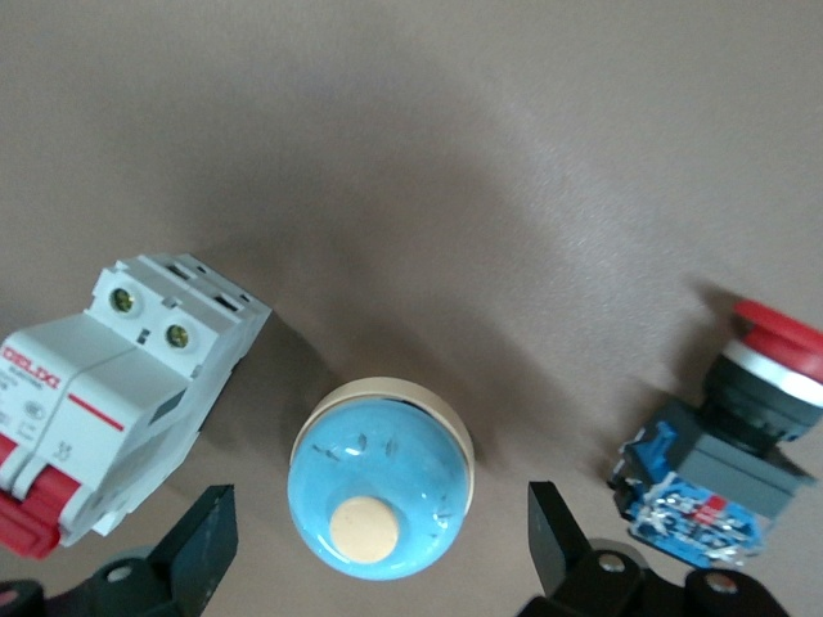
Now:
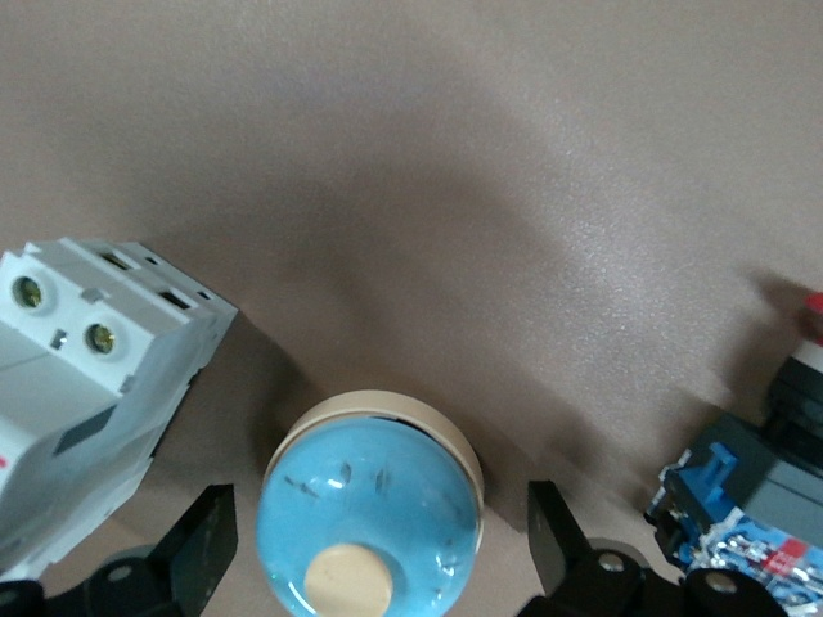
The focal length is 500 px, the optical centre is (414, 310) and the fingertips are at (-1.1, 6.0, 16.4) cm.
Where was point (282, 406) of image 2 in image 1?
[307, 389]
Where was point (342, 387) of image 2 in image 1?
[358, 373]
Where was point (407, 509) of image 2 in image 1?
[411, 471]
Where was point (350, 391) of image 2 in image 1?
[365, 377]
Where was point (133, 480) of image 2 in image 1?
[183, 451]
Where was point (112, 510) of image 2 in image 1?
[167, 476]
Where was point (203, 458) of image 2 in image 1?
[241, 432]
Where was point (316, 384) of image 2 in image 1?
[336, 371]
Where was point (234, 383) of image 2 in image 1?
[267, 370]
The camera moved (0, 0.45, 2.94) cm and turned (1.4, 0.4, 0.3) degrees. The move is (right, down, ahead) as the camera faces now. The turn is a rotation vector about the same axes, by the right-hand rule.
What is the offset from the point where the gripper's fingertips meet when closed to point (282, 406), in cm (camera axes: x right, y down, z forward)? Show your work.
In image 1: (307, 389)
Lens distortion: small
Corrected for the turn = (307, 389) rotated by (-1.4, -0.4, -0.3) degrees = (303, 402)
Disparity in x = 303 - 282 = 21 px
Pixels from centre = 303 - 414 = -111 px
Depth = (focal length * move right - pixels from centre * move ahead) / disparity = (500 * 0 - (-111) * 2.94) / 21 = (0 - (-326.34)) / 21 = 326.34 / 21 = 15.5 cm
Right of the camera = (x - centre x) * depth / focal length = (282 - 414) * 15.5 / 500 = -4.1 cm
Down from the camera = (y - centre y) * depth / focal length = (406 - 310) * 15.5 / 500 = 3.0 cm
From the fingertips = (right, down, depth) - fingertips = (-4.1, 3.0, 15.5) - (-1.1, 6.0, 16.4) = (-3.0, -3.0, -0.9) cm
Between the fingers? no
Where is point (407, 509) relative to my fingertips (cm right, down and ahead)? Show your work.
In image 1: (411, 471)
Lens distortion: small
Corrected for the turn = (411, 471) rotated by (-1.4, -0.4, -0.3) degrees = (408, 485)
Disparity in y = 485 - 509 = -24 px
Pixels from centre = 485 - 310 = 175 px
Depth = (focal length * move down - pixels from centre * move ahead) / disparity = (500 * 0.45 - 175 * 2.94) / (-24) = (225 - 514.5) / (-24) = -289.5 / (-24) = 12.1 cm
Right of the camera = (x - centre x) * depth / focal length = (407 - 414) * 12.1 / 500 = -0.2 cm
Down from the camera = (y - centre y) * depth / focal length = (509 - 310) * 12.1 / 500 = 4.8 cm
From the fingertips = (right, down, depth) - fingertips = (-0.2, 4.8, 12.1) - (-1.1, 6.0, 16.4) = (0.9, -1.2, -4.3) cm
Between the fingers? maybe
